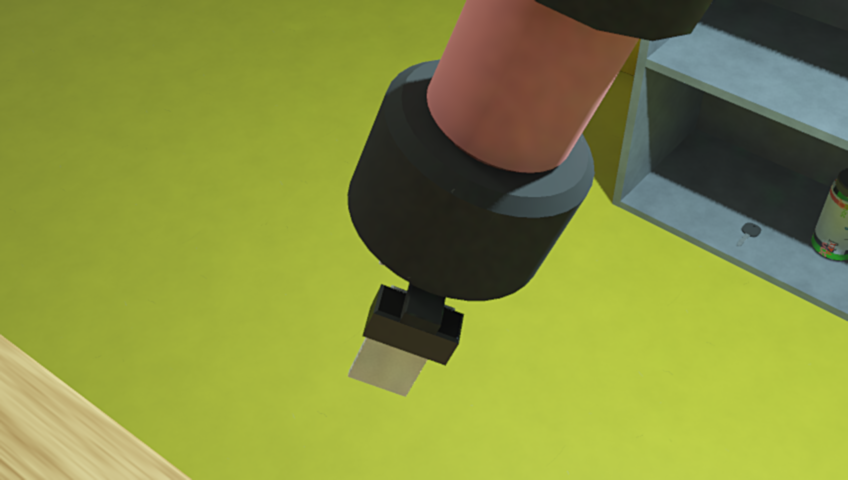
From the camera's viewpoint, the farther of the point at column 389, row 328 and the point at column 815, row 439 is the point at column 815, row 439.
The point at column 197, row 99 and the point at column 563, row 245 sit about 0.74 metres from each other.
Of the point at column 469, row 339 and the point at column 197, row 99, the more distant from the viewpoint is the point at column 197, row 99.
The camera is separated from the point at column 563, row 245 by 1.47 metres.
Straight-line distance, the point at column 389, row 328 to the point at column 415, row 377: 0.04 metres.
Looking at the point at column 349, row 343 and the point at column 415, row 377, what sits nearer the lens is the point at column 415, row 377.
